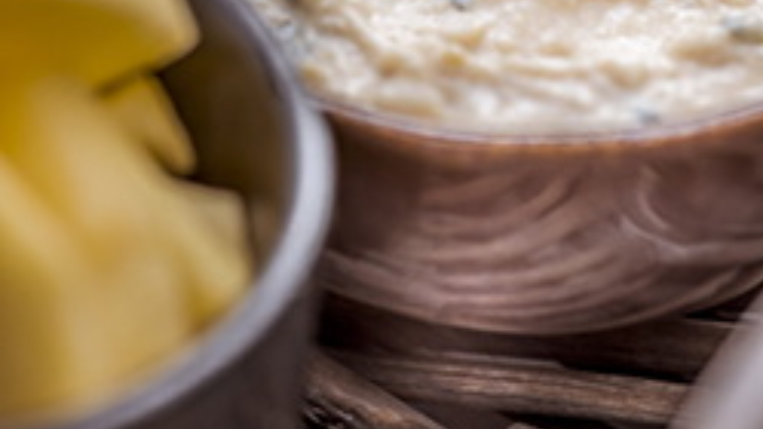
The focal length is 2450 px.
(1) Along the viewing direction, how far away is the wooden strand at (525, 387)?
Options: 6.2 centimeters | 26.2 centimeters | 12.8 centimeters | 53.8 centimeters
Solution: 26.2 centimeters
